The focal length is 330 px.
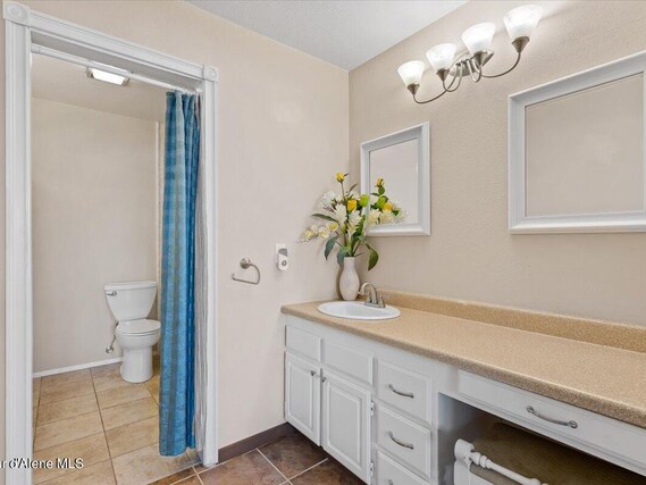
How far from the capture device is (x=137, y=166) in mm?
3291

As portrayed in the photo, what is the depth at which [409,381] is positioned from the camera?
4.22 ft

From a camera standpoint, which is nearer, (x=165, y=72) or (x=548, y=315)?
(x=548, y=315)

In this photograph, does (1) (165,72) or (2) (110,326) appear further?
(2) (110,326)

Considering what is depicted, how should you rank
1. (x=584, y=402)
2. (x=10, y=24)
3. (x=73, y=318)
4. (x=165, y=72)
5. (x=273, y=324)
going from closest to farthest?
(x=584, y=402), (x=10, y=24), (x=165, y=72), (x=273, y=324), (x=73, y=318)

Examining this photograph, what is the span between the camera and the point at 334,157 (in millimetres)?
2303

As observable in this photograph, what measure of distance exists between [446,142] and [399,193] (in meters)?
0.41

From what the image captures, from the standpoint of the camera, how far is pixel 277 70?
2033mm

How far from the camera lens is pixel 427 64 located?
1855 millimetres

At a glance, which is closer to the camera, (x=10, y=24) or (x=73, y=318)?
(x=10, y=24)

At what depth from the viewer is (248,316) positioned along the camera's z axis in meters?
1.90

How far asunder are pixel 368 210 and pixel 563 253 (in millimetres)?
1089

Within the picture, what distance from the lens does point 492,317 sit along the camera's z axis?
1.53 metres

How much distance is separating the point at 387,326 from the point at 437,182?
843 millimetres

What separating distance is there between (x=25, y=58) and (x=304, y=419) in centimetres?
209

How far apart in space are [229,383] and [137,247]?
211 centimetres

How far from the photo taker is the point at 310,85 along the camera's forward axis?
2.18 m

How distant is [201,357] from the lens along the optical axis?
5.79ft

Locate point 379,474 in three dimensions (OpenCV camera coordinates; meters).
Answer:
(0.25, 1.00, 1.41)

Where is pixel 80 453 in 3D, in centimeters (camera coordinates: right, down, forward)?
(-134, 116, 185)

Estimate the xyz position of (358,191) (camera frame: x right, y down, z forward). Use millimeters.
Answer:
(249, -357, 2288)

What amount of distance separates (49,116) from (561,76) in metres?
3.68

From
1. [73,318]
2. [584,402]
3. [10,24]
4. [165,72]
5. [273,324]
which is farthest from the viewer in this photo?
[73,318]
